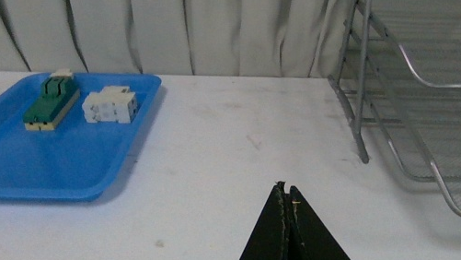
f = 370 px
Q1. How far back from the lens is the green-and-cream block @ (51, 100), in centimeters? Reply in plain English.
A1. In this image, the depth of the green-and-cream block @ (51, 100) is roughly 60 cm.

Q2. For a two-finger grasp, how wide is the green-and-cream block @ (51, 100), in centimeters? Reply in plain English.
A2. The span of the green-and-cream block @ (51, 100) from edge to edge is 6 cm.

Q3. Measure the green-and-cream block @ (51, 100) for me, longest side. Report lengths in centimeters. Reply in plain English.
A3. The maximum extent of the green-and-cream block @ (51, 100) is roughly 12 cm.

